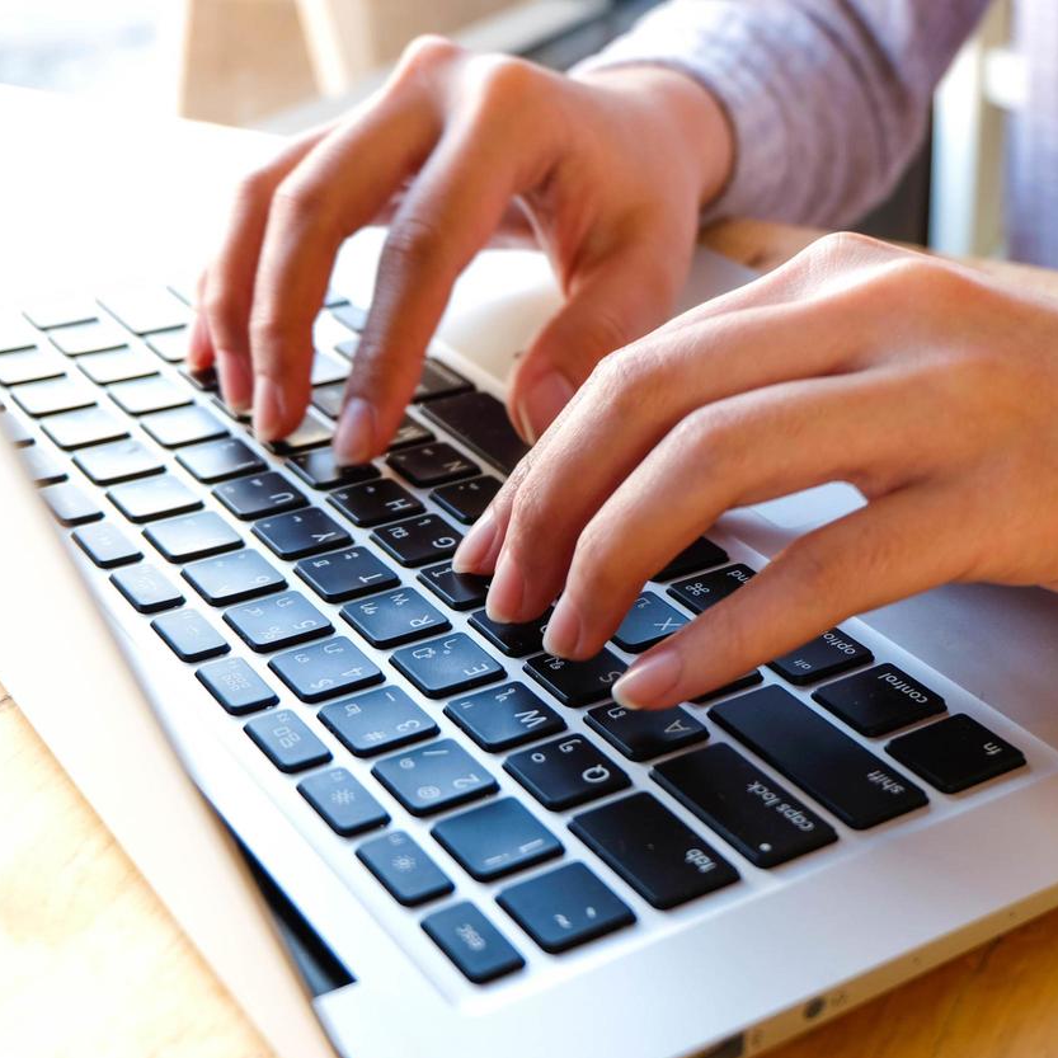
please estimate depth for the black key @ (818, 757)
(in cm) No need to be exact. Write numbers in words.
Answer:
forty-three centimetres
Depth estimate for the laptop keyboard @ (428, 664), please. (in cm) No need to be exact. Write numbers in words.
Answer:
forty-six centimetres
